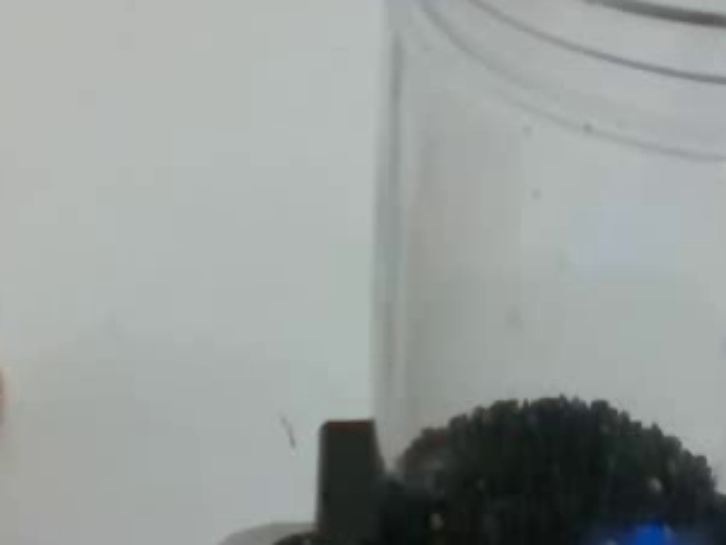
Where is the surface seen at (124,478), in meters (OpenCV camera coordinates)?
(-0.053, 0.046, 0.323)

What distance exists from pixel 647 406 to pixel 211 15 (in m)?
0.392

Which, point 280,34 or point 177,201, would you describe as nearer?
point 177,201

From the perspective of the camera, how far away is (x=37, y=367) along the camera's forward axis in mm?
352

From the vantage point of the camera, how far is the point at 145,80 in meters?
0.468

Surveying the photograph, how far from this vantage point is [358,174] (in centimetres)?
43.4

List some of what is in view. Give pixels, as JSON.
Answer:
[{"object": "clear plastic jar", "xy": [705, 225]}]

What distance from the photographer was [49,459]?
0.327 meters

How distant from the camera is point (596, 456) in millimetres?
143

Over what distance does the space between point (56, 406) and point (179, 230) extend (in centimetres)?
7.9

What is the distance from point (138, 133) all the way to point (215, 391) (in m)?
0.121

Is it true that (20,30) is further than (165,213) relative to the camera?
Yes

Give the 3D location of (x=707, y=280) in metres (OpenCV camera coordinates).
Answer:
(0.031, 0.001, 0.130)

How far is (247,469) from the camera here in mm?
329

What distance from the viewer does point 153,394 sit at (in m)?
0.347

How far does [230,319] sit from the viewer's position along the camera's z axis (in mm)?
373

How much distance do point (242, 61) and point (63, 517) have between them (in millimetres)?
214

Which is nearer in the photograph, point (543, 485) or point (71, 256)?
point (543, 485)
